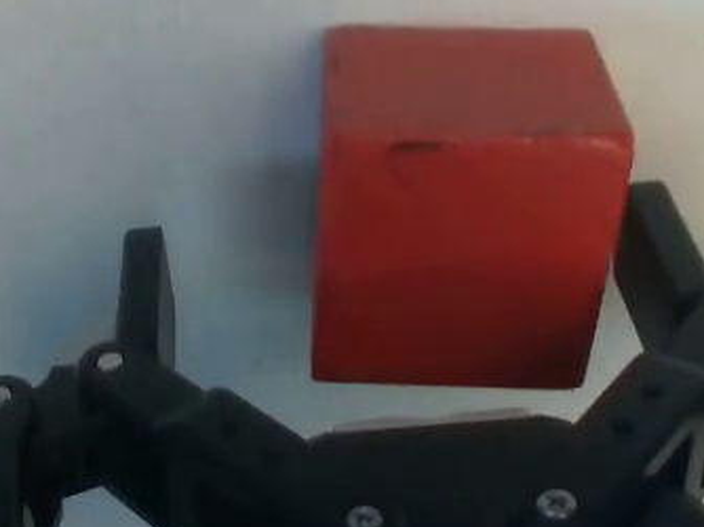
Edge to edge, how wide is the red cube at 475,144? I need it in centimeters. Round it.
It measures about 5 centimeters.
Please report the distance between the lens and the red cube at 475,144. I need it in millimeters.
It's roughly 199 millimeters from the lens.
